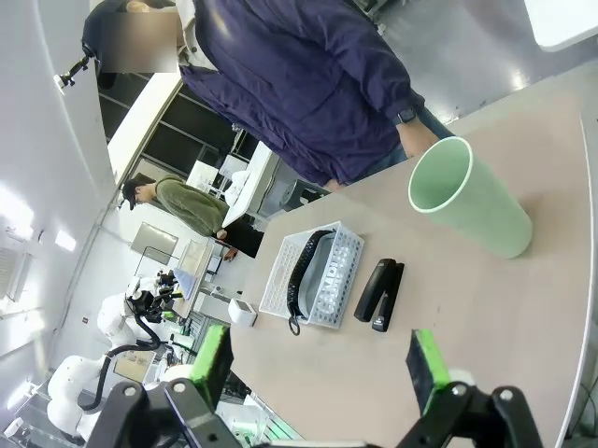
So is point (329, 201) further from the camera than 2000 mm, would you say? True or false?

false

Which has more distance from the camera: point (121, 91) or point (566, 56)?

point (121, 91)

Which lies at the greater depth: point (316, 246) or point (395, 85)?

point (316, 246)

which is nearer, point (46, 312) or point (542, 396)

point (542, 396)

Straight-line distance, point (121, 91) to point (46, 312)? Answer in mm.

4058 mm

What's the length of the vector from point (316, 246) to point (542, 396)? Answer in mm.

494 mm

